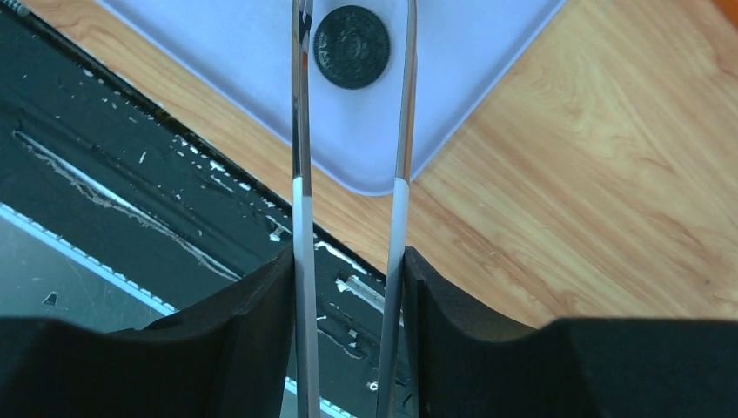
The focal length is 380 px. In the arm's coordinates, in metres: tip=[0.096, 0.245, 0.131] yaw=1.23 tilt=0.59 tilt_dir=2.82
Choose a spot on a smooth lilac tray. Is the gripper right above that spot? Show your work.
Smooth lilac tray: pixel (224, 37)
Going straight down, the gripper lands at: (358, 193)
Gap right in the picture ≈ -0.083 m
Gap up in the picture ≈ 0.097 m
Picture right, in the arm's axes = (cos(yaw), sin(yaw)) = (cos(1.23), sin(1.23)) = (0.334, 0.942)
Picture up, in the arm's axes = (-sin(yaw), cos(yaw)) = (-0.942, 0.334)
Move = gap right · picture right + gap up · picture up = -0.083 · (0.334, 0.942) + 0.097 · (-0.942, 0.334) = (-0.119, -0.046) m
New position = tip + move = (0.096, 0.245) + (-0.119, -0.046) = (-0.023, 0.199) m
Length of the move = √((-0.119)² + (-0.046)²) = 0.128 m
Lined up (within 0.02 m)? 0.128 ≥ 0.02, so no
